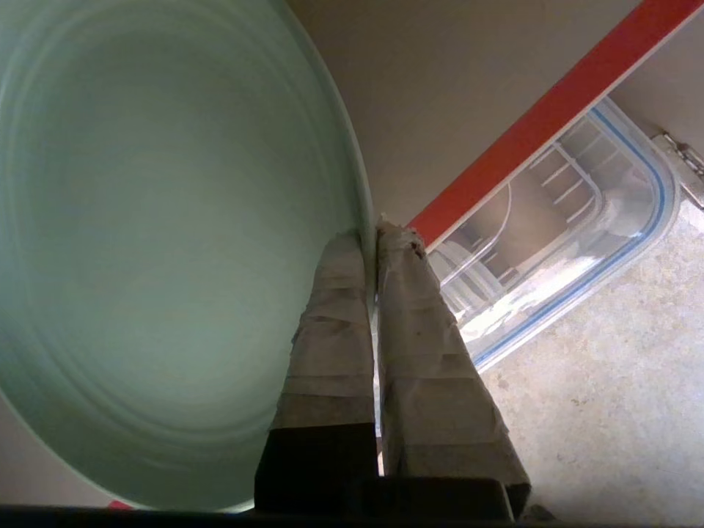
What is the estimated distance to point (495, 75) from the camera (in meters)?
0.130

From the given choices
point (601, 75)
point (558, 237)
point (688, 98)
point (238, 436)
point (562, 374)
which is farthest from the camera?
point (562, 374)

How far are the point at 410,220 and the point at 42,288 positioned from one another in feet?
0.517

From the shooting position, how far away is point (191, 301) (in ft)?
0.601

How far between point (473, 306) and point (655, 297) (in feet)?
1.123

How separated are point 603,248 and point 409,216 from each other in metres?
0.205

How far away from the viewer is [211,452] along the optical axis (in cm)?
17.3

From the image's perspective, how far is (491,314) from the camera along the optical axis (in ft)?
1.115

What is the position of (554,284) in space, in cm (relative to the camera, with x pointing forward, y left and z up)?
(31.4, -13.2, -1.3)

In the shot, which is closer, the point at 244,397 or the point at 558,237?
the point at 244,397

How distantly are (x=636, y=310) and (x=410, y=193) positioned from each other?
0.541 meters

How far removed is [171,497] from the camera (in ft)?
0.540

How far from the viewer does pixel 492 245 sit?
0.351 m

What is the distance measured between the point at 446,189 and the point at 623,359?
1.841ft

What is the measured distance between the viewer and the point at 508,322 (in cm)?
33.0

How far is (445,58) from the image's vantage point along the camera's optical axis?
0.439 feet

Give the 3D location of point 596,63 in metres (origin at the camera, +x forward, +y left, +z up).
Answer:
(0.117, -0.060, 0.049)

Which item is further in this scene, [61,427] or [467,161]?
[61,427]

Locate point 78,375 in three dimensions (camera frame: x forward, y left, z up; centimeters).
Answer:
(19.1, 11.4, -4.6)

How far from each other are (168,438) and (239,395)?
0.114ft

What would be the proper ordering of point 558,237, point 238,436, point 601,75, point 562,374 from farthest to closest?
point 562,374 > point 558,237 > point 238,436 > point 601,75

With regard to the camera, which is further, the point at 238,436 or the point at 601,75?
the point at 238,436

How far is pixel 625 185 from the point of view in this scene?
29.2 centimetres
